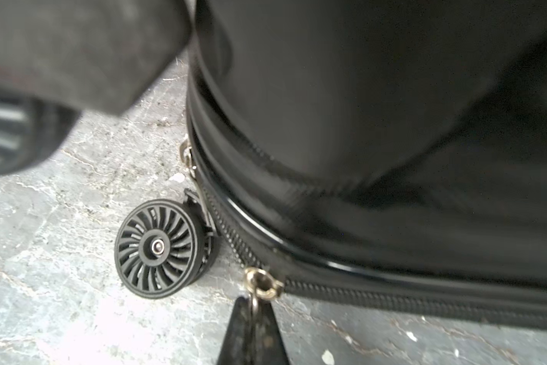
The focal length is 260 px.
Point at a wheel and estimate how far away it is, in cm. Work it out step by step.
Pixel: (161, 239)
Edge pixels: (135, 209), (183, 286)
Size in pixels = sqrt((183 - 135)^2 + (286 - 209)^2) = 91 px
Real size ≈ 5.7 cm
Depth = focal length * real size / size in pixels = 260 * 5.7 / 91 = 16.3 cm
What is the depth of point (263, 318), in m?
0.080
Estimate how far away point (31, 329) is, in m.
0.169
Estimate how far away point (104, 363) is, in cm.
16.0
